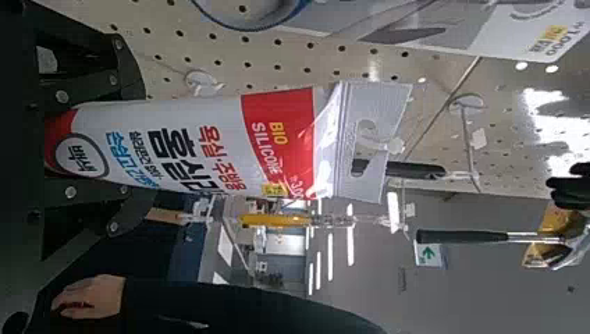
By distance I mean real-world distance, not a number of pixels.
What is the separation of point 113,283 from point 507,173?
0.76 m

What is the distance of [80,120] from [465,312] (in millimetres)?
2605

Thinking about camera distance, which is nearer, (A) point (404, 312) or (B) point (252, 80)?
(B) point (252, 80)

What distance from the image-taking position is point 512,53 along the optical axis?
167 mm

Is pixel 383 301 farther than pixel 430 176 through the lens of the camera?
Yes

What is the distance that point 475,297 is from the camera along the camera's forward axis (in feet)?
6.83

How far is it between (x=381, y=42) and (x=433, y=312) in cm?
273.3

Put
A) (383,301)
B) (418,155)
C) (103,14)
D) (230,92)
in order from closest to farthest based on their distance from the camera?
(103,14), (230,92), (418,155), (383,301)

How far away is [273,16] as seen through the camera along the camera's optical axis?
0.16 metres

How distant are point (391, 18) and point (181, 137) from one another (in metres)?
0.13

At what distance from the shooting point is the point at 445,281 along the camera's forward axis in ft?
7.77

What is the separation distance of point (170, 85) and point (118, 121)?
10.50 inches

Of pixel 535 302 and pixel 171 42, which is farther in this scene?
pixel 535 302

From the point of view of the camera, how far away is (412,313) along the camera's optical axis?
259.5 cm

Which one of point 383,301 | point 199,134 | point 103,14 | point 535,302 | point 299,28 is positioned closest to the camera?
point 199,134

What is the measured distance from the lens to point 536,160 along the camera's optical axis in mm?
416

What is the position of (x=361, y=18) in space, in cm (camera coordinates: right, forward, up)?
(3.3, 15.5, 7.8)

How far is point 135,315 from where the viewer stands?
61.7 centimetres

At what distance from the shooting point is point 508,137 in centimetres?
37.4

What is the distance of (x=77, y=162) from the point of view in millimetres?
91

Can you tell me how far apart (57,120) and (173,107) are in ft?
0.13

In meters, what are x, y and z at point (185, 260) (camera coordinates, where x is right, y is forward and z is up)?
(-0.605, 1.638, -0.493)

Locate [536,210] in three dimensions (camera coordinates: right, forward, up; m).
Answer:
(1.793, 2.242, -0.303)
